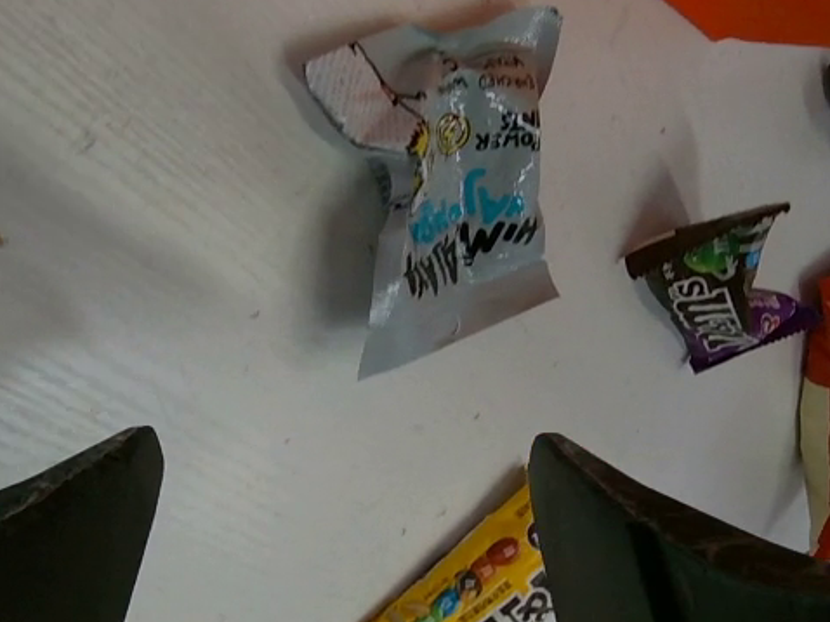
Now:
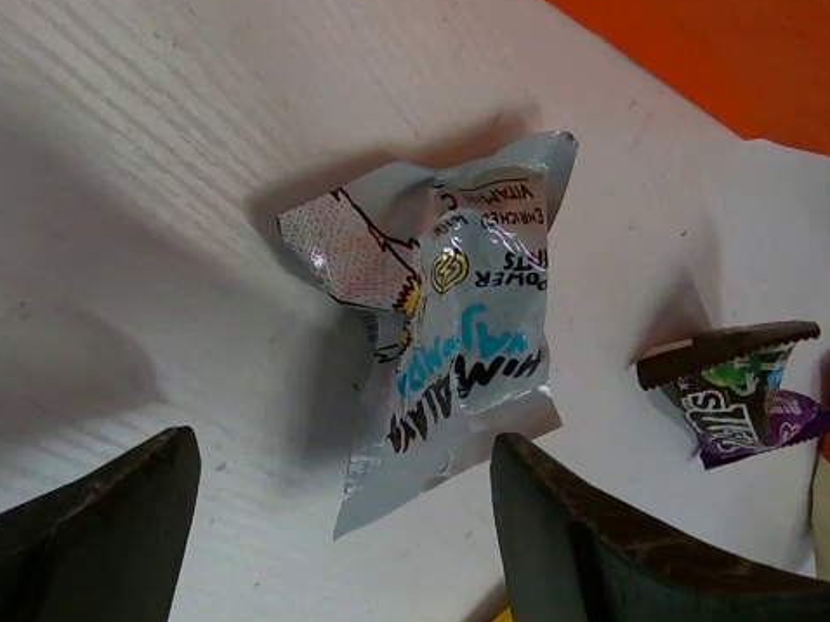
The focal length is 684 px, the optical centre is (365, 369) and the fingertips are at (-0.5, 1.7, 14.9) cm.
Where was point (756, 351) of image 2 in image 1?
[733, 231]
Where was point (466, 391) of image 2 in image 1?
[471, 259]
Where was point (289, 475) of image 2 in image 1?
[313, 332]
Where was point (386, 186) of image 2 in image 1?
[395, 50]
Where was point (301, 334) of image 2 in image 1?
[322, 191]
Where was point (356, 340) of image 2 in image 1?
[370, 201]
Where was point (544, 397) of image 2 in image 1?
[541, 265]
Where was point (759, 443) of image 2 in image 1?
[742, 333]
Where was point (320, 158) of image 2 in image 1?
[337, 20]
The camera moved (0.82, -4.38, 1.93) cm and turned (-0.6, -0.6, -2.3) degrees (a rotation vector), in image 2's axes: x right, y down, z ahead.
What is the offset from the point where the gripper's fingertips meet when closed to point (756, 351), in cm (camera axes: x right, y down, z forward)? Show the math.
Match in image 1: (733, 231)
Lens distortion: small
With the camera's turn undone = (733, 231) rotated by (0.6, 0.6, 2.3) degrees = (749, 238)
Parallax in y = 238 − 351 = -113 px
Pixels from centre = 238 − 369 = -131 px
Depth = (focal length × move down − pixels from centre × move ahead) ÷ parallax = (684 × (-4.38) − (-131) × 1.93) ÷ (-113) = (-2995.92 − (-252.83)) ÷ (-113) = -2743.09 ÷ (-113) = 24.3 cm
Right of the camera = (x − centre x) × depth ÷ focal length = (756 − 365) × 24.3 ÷ 684 = 13.9 cm
Down from the camera = (y − centre y) × depth ÷ focal length = (351 − 369) × 24.3 ÷ 684 = -0.6 cm
Offset = (right, down, depth) − fingertips = (13.9, -0.6, 24.3) − (-0.5, 1.7, 14.9) = (14.4, -2.3, 9.4) cm
Between the fingers? no
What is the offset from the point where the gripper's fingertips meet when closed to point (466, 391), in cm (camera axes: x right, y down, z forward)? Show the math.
Match in image 1: (471, 259)
Lens distortion: small
With the camera's turn undone = (471, 259) rotated by (0.6, 0.6, 2.3) degrees = (483, 256)
Parallax in y = 256 − 391 = -135 px
Pixels from centre = 256 − 369 = -113 px
Depth = (focal length × move down − pixels from centre × move ahead) ÷ parallax = (684 × (-4.38) − (-113) × 1.93) ÷ (-135) = (-2995.92 − (-218.09)) ÷ (-135) = -2777.83 ÷ (-135) = 20.6 cm
Right of the camera = (x − centre x) × depth ÷ focal length = (466 − 365) × 20.6 ÷ 684 = 3.0 cm
Down from the camera = (y − centre y) × depth ÷ focal length = (391 − 369) × 20.6 ÷ 684 = 0.7 cm
Offset = (right, down, depth) − fingertips = (3.0, 0.7, 20.6) − (-0.5, 1.7, 14.9) = (3.5, -1.0, 5.7) cm
Between the fingers? no
